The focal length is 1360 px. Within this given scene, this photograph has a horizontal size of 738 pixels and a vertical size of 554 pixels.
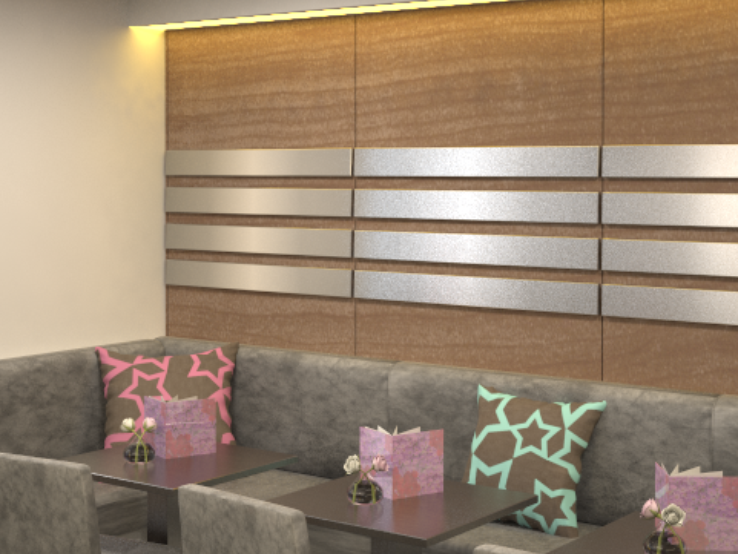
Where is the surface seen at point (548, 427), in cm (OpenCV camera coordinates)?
(50, 42, 385)

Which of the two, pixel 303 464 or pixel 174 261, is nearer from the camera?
pixel 303 464

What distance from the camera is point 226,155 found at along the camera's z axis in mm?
4837

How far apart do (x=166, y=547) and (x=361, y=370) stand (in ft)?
3.14

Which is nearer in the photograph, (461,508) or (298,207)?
(461,508)

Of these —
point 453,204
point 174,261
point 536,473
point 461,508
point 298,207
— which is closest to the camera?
point 461,508

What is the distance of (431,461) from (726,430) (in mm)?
821

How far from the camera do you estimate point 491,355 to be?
4.27m

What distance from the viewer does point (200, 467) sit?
372cm

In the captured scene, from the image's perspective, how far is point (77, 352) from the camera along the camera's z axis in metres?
4.55

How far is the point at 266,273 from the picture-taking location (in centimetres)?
476

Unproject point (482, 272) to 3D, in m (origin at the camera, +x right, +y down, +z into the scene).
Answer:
(0.35, -0.02, 4.26)

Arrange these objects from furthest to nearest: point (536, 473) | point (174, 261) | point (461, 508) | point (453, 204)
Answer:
point (174, 261) > point (453, 204) > point (536, 473) > point (461, 508)

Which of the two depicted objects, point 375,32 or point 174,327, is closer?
point 375,32

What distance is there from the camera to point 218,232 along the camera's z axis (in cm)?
488

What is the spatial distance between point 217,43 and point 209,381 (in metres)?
1.23

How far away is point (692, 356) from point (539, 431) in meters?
0.48

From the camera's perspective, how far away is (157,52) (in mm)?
4968

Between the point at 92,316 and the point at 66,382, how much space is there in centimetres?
38

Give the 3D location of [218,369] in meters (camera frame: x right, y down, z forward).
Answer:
(-0.51, 0.31, 4.57)

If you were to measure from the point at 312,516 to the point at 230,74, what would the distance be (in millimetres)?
2092

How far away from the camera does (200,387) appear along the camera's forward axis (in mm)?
4494

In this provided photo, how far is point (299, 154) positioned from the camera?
15.2 ft
